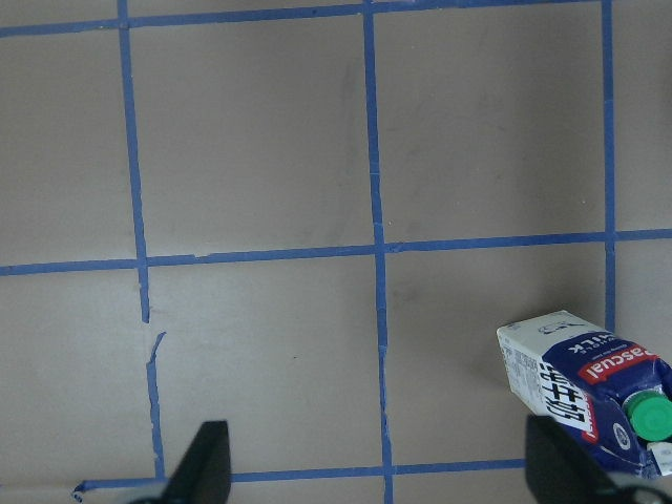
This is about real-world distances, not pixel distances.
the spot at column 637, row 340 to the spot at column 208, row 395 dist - 456 mm
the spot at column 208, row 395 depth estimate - 517 mm
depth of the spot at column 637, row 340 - 511 mm
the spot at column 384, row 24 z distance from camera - 481 mm
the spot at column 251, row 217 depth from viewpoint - 499 mm
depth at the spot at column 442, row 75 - 485 mm
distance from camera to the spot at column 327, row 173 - 495 mm
